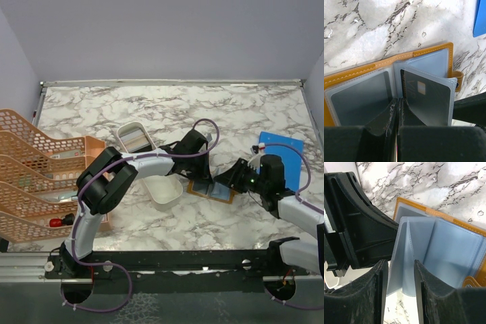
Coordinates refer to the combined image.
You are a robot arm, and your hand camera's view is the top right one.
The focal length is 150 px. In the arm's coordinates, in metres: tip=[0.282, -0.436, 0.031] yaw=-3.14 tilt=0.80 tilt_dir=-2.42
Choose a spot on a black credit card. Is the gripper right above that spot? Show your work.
Black credit card: at (429, 98)
Going straight down, the gripper lands at: (393, 97)
Error right in the image: about 0.004 m
Error up in the image: about 0.018 m
Image right, in the arm's axes = (cos(yaw), sin(yaw)) = (cos(-3.14), sin(-3.14)) = (-1.000, -0.002)
Image up, in the arm's axes = (-sin(yaw), cos(yaw)) = (0.002, -1.000)
Move = error right * image right + error up * image up = 0.004 * (-1.000, -0.002) + 0.018 * (0.002, -1.000) = (-0.004, -0.018) m
Goal = tip + move = (0.282, -0.436) + (-0.004, -0.018) = (0.278, -0.454) m
Length of the move = sqrt((-0.004)^2 + (-0.018)^2) = 0.018 m
Lined up (within 0.02 m)? 0.018 < 0.02, so yes
